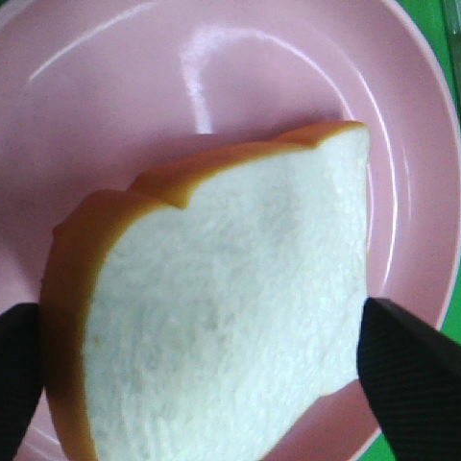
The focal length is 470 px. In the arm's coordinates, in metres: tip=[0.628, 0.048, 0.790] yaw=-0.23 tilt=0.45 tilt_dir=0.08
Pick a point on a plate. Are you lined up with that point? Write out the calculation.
Plate: pixel (66, 96)
Going straight down, the gripper lands at: (199, 333)
Gap right in the image ~ -0.022 m
Gap up in the image ~ 0.059 m
Image right, in the arm's axes = (cos(yaw), sin(yaw)) = (cos(-0.23), sin(-0.23)) = (0.974, -0.228)
Image up, in the arm's axes = (-sin(yaw), cos(yaw)) = (0.228, 0.974)
Move = gap right * image right + gap up * image up = -0.022 * (0.974, -0.228) + 0.059 * (0.228, 0.974) = (-0.008, 0.062) m
Goal = tip + move = (0.628, 0.048) + (-0.008, 0.062) = (0.620, 0.110) m
Length of the move = sqrt((-0.008)**2 + 0.062**2) = 0.063 m
Lined up (within 0.02 m)? 0.063 >= 0.02, so no
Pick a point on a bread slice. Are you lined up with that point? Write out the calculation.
Bread slice: pixel (204, 293)
Going straight down, the gripper lands at: (199, 333)
Gap right in the image ~ 0.002 m
Gap up in the image ~ 0.011 m
Image right, in the arm's axes = (cos(yaw), sin(yaw)) = (cos(-0.23), sin(-0.23)) = (0.974, -0.228)
Image up, in the arm's axes = (-sin(yaw), cos(yaw)) = (0.228, 0.974)
Move = gap right * image right + gap up * image up = 0.002 * (0.974, -0.228) + 0.011 * (0.228, 0.974) = (0.004, 0.010) m
Goal = tip + move = (0.628, 0.048) + (0.004, 0.010) = (0.632, 0.058) m
Length of the move = sqrt(0.004**2 + 0.010**2) = 0.011 m
Lined up (within 0.02 m)? 0.011 < 0.02, so yes
